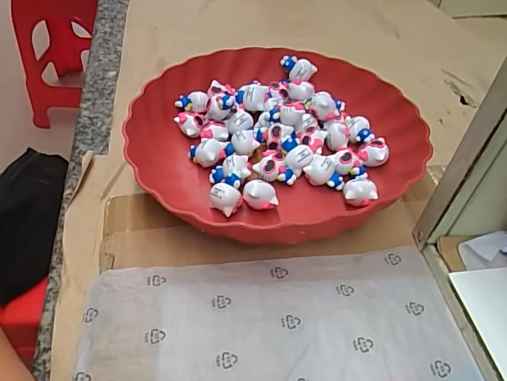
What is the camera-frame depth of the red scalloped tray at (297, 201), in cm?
36.0
